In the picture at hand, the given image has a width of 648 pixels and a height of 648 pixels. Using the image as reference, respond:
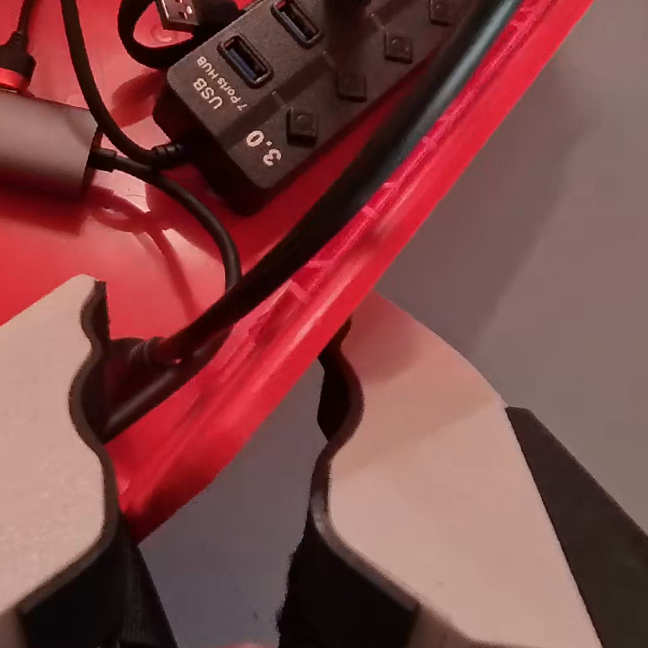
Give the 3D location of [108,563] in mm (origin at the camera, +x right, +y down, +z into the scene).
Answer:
(-25, 27, 69)

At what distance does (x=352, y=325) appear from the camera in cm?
11.2

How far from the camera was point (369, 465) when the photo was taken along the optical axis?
0.085 meters

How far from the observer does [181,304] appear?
0.602 ft

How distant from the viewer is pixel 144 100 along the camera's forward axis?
0.206m

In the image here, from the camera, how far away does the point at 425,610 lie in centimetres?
6.8

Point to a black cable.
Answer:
(321, 223)

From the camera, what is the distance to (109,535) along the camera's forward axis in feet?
0.228

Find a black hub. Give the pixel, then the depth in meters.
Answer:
(329, 41), 0.193 meters

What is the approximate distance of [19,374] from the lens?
0.092 meters

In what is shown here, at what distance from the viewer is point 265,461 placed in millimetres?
177
